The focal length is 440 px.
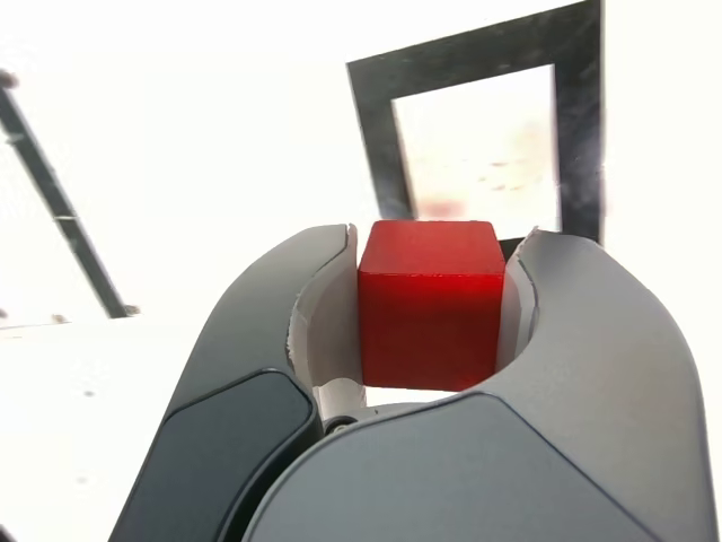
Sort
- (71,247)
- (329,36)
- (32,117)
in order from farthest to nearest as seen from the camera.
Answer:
(71,247)
(32,117)
(329,36)

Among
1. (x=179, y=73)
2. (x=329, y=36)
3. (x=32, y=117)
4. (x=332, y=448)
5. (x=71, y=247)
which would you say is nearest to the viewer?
(x=332, y=448)

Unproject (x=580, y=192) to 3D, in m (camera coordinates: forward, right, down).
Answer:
(0.185, 0.094, -0.033)

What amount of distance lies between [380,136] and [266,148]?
54 millimetres

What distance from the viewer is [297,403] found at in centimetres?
6.8

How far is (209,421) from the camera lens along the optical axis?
0.067 metres

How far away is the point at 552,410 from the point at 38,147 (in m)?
0.275

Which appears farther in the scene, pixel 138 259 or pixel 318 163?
pixel 138 259

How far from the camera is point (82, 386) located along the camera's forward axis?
321 mm

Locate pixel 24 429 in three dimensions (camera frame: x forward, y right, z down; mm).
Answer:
(366, -280, 132)

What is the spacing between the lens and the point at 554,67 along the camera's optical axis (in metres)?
0.166

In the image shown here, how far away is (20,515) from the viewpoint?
443 mm

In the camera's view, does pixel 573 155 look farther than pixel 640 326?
Yes

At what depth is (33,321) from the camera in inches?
11.75

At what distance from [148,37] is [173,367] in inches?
7.66

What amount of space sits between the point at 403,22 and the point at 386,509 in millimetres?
173

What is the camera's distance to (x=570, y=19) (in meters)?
0.159

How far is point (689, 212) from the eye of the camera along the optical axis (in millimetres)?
180

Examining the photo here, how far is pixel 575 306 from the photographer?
76mm

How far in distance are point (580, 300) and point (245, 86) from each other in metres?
0.171

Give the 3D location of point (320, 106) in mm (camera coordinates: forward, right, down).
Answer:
(191, -16, -72)

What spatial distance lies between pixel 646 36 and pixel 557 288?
0.133 meters

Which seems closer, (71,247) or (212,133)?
(212,133)
